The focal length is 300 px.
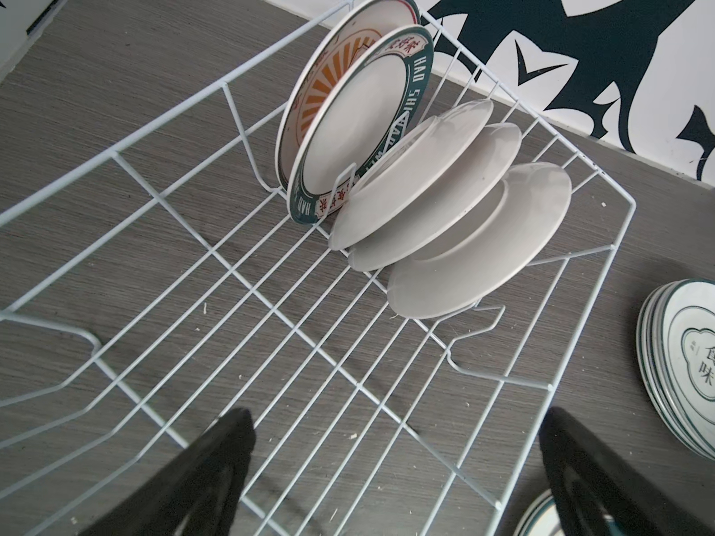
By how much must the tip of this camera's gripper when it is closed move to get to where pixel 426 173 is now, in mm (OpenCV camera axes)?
(35, -106, 94)

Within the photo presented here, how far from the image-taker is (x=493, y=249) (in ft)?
0.636

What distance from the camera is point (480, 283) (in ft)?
0.622

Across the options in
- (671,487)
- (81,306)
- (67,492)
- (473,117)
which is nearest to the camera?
(473,117)

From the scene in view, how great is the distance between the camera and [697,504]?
0.313 metres

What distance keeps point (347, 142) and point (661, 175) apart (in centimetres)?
55.4

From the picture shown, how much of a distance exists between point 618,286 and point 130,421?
1.831ft

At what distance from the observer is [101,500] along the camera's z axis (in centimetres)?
25.4

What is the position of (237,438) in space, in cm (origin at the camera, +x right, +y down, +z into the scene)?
(-3.7, 5.0, 10.1)

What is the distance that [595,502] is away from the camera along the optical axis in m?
0.056

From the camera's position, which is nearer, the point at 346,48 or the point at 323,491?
the point at 346,48

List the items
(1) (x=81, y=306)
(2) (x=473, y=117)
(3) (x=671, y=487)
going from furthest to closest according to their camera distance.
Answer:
(3) (x=671, y=487) > (1) (x=81, y=306) > (2) (x=473, y=117)

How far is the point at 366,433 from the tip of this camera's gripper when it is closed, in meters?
0.213

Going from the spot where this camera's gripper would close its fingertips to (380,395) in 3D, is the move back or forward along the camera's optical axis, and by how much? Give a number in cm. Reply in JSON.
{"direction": "forward", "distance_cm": 19.9}

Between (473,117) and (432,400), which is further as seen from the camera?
(432,400)

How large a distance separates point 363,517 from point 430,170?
279mm

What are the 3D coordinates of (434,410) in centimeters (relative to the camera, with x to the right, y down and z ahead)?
(7.9, 13.4, 29.8)

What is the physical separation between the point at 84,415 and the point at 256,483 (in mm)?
144

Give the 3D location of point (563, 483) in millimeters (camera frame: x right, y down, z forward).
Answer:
(52, 51, 72)

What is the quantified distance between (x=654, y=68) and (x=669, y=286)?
0.944 ft

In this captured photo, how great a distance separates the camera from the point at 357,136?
0.901ft

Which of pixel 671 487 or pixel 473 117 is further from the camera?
pixel 671 487

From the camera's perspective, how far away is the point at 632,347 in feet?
1.159

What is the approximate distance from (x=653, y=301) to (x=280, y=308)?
45.1 centimetres

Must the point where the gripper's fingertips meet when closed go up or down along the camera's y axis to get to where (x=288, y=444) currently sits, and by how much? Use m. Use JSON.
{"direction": "down", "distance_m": 0.097}

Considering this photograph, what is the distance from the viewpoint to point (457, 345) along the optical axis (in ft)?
1.046

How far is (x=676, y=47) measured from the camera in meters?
0.338
